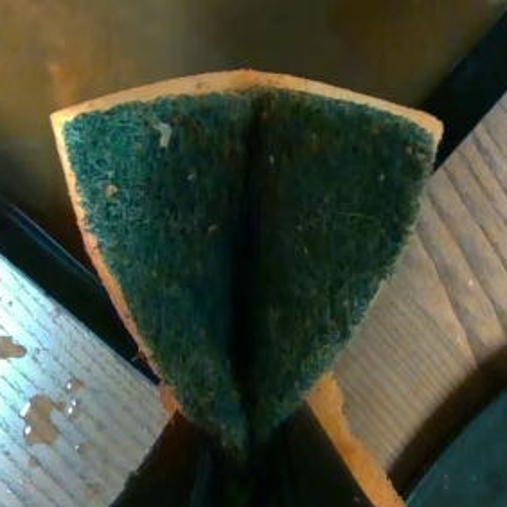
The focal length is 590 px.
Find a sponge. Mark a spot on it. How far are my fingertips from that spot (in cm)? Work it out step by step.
Where the fingertips would meet: at (236, 416), depth ≈ 9.5 cm
Sponge: at (247, 173), depth ≈ 7.8 cm
Forward = object depth - fingertip depth = 7.8 - 9.5 = -1.7 cm
Right of the fingertips ≈ 0.2 cm
Down from the fingertips ≈ -3.9 cm
Total distance = √(forward² + right² + down²) = √((-1.7)² + 0.2² + (-3.9)²) = 4.3 cm
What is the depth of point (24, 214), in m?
0.210
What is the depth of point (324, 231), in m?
0.075
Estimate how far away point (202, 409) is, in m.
0.072
